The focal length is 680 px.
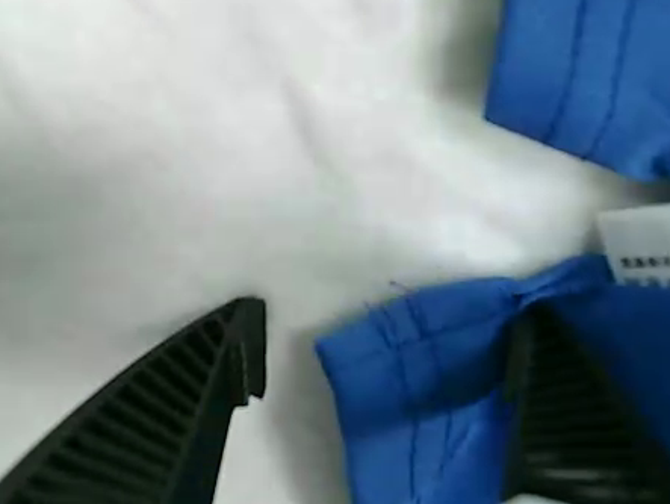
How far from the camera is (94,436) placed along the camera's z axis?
0.093 metres

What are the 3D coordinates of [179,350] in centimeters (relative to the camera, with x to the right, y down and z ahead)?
(-2.6, 1.6, 11.3)

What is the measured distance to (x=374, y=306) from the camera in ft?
0.439

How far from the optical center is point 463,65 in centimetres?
10.9

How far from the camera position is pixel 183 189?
0.379 feet

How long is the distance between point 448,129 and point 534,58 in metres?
0.017

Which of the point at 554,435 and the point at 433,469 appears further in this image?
the point at 433,469

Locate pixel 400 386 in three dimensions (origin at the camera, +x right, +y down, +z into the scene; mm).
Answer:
(13, 26, 136)

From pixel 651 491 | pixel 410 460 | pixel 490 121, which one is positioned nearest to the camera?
pixel 651 491

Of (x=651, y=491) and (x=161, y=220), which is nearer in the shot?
(x=651, y=491)

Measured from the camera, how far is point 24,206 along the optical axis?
0.371 feet

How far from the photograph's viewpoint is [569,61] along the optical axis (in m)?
0.107

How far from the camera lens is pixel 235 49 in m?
0.103

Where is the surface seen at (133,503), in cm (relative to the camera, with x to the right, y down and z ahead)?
(-2.5, 3.1, 8.4)

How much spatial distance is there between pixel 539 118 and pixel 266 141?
0.044 meters

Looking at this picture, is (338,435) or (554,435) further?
(338,435)

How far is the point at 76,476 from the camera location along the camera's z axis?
87 mm

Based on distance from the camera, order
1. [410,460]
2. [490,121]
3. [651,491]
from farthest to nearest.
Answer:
[410,460], [490,121], [651,491]

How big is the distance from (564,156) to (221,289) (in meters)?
0.066

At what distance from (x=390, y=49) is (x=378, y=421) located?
0.239ft

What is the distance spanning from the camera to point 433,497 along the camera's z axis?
0.148m

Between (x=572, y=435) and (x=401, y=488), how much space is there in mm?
56
